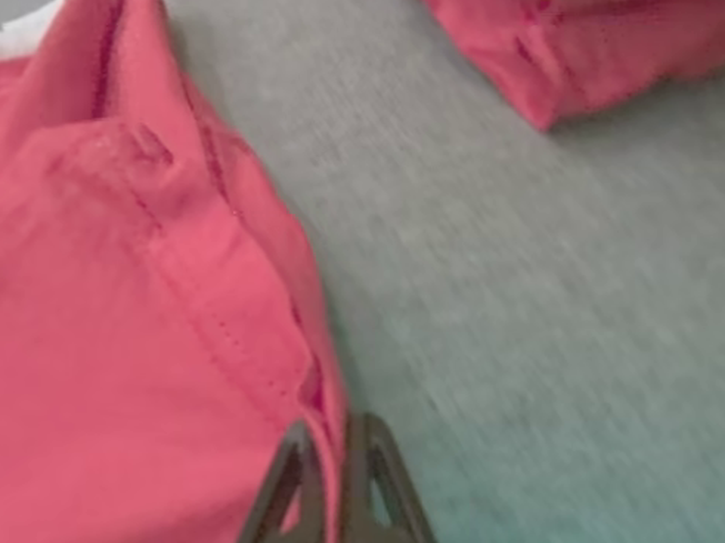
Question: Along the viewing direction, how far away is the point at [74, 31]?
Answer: 0.206 m

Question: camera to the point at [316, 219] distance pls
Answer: 0.166 m

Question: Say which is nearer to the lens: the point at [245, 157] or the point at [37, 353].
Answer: the point at [37, 353]

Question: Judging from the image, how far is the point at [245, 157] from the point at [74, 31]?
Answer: 0.076 m

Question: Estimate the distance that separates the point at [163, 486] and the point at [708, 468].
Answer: 0.090 m

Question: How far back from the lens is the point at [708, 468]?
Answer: 0.118 m

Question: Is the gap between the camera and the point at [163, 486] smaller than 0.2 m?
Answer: yes

